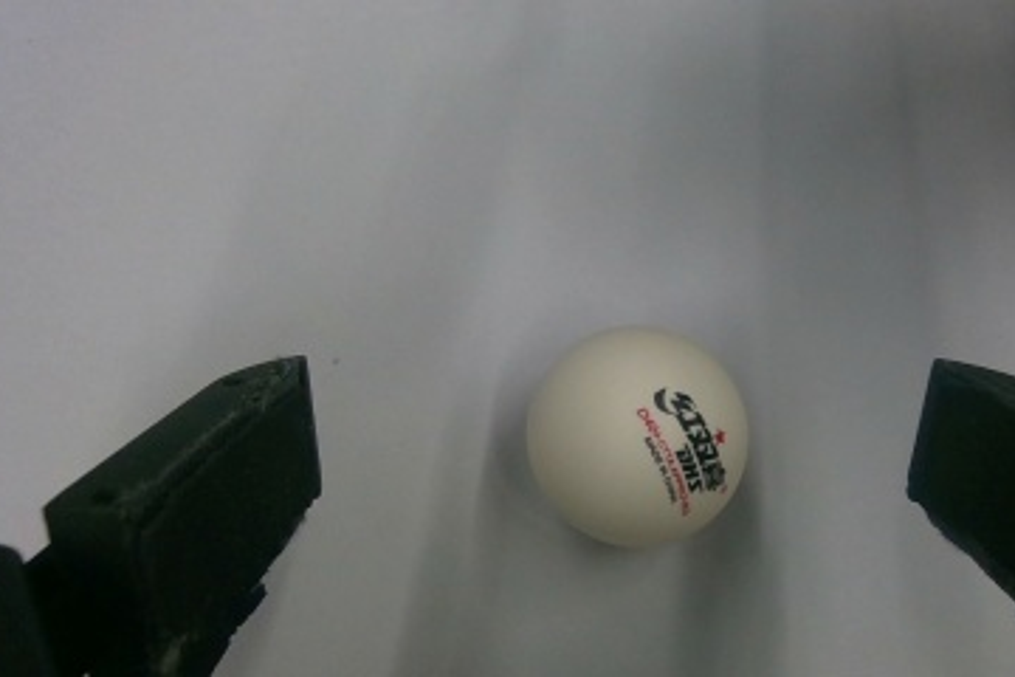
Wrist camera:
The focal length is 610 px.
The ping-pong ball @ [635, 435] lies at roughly 0.092 m from the camera.
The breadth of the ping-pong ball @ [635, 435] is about 0.035 m.
